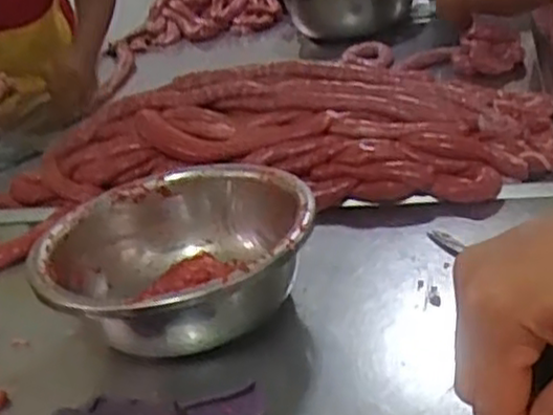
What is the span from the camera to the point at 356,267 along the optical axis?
891 mm

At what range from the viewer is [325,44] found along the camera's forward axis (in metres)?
1.82

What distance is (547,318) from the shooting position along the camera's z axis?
0.870 feet

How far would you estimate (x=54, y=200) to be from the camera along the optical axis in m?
1.13

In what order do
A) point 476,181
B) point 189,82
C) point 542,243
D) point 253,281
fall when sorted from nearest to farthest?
1. point 542,243
2. point 253,281
3. point 476,181
4. point 189,82

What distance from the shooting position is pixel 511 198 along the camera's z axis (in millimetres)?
958

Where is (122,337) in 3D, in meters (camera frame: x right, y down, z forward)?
(-0.151, 0.129, 0.773)

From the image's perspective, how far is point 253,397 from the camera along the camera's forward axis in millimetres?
692

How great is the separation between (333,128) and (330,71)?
8.9cm

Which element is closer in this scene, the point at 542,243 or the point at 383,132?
the point at 542,243

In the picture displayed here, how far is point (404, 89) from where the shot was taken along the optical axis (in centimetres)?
105.0

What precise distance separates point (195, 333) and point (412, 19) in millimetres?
1298

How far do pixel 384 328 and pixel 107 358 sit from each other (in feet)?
0.91

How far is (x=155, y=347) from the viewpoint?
2.532 feet

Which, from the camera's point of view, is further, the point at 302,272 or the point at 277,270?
the point at 302,272

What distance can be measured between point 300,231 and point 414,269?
0.576ft

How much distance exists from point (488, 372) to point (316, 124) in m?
0.80

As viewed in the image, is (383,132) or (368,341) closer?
(368,341)

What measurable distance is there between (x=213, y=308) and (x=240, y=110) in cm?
45.1

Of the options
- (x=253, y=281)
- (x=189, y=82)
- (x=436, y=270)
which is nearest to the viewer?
(x=253, y=281)

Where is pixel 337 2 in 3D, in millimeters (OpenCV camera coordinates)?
(137, -447, 1717)

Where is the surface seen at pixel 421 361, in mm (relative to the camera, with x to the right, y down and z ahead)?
(138, 146, 714)

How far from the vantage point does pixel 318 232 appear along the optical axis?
0.96m
